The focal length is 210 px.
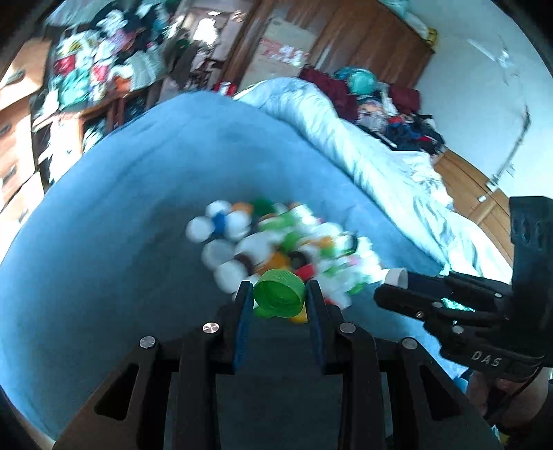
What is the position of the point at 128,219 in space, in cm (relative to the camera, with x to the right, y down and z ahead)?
(-18.5, -1.8, 21.9)

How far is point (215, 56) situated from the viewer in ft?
8.713

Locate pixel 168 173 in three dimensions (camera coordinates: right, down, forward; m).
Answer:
(-0.184, -0.103, 0.319)

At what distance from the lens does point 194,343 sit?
6.6 centimetres

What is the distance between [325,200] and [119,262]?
1.512 ft

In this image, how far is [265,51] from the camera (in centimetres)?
116.6

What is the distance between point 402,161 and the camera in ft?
3.959

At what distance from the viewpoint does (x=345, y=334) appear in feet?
0.237

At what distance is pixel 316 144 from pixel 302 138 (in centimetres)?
10.0

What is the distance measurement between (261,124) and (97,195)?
0.732 m

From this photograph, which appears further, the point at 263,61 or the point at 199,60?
the point at 199,60

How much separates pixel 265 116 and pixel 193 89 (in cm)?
333.5

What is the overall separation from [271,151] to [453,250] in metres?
0.723

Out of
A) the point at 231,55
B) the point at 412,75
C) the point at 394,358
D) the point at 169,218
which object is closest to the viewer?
the point at 394,358

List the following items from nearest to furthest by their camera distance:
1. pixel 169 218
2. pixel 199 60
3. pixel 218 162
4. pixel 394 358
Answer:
pixel 394 358 → pixel 169 218 → pixel 218 162 → pixel 199 60

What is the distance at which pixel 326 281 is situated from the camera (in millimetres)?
265

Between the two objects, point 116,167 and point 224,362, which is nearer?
point 224,362

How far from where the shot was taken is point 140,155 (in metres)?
0.319

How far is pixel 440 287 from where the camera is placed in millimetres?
135

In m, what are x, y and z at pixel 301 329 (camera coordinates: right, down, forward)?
(0.027, 0.104, 0.216)

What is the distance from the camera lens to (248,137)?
2.013 ft

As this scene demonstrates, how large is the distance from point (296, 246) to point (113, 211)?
254 millimetres
